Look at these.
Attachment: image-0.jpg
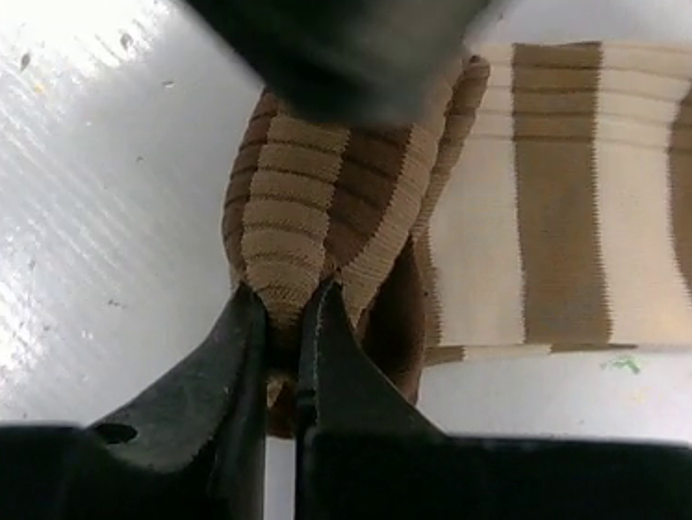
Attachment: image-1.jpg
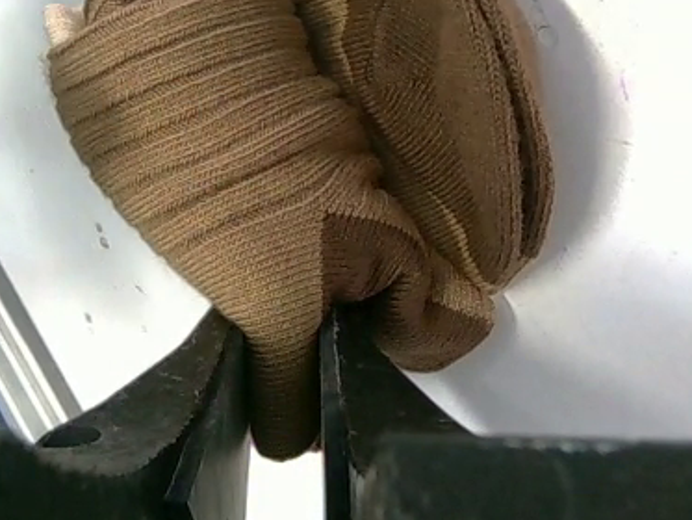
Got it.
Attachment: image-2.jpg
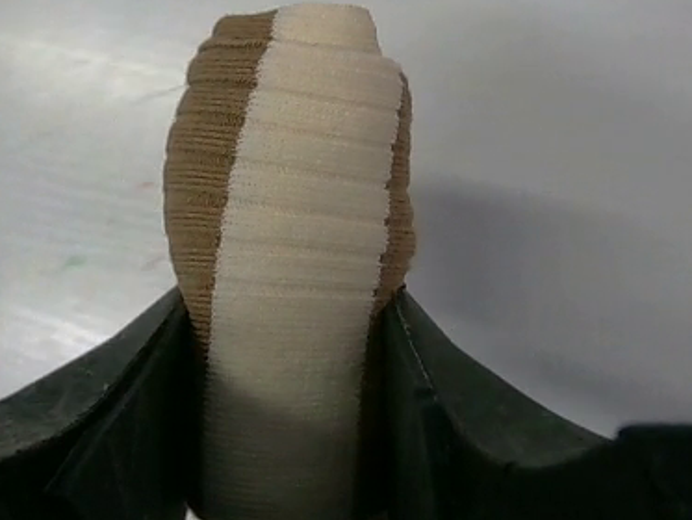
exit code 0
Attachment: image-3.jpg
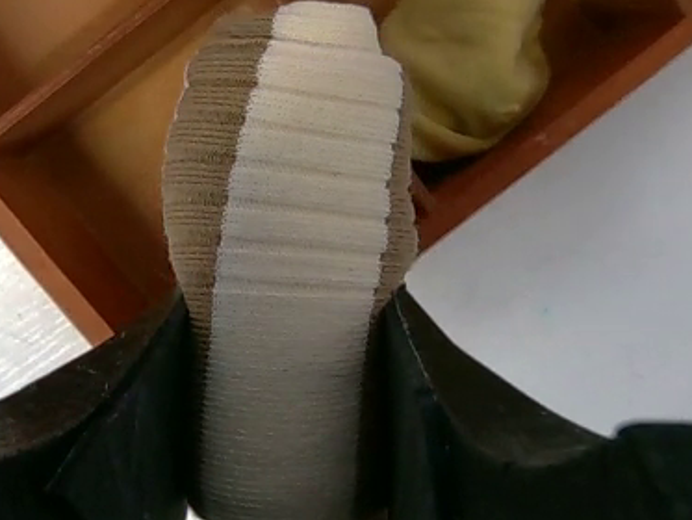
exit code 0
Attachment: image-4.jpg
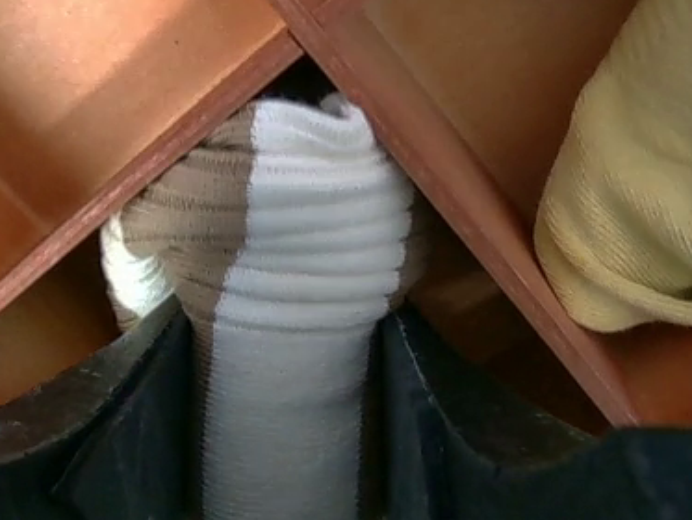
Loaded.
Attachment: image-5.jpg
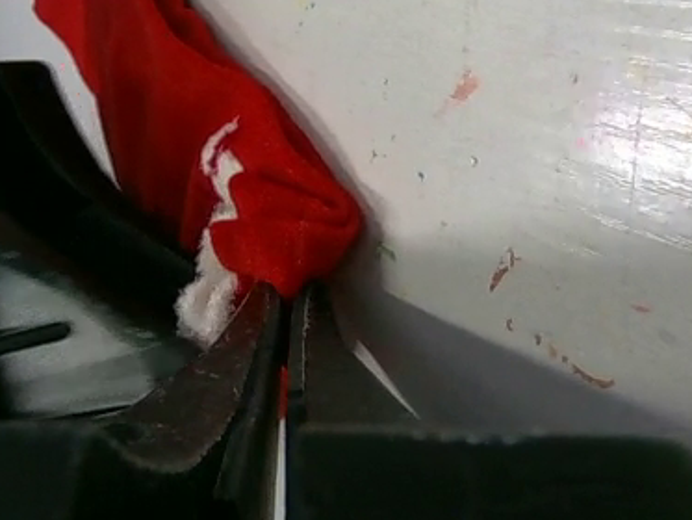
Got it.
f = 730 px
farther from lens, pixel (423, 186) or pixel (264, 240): Pixel (264, 240)
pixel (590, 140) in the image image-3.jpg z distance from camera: 24 cm
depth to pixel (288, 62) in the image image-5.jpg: 15 cm
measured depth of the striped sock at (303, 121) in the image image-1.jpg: 12 cm
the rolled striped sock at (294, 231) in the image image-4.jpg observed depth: 11 cm
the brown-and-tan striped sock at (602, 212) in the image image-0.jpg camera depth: 19 cm
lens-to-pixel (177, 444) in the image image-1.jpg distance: 7 cm
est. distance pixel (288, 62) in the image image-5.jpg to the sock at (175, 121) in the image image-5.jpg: 4 cm
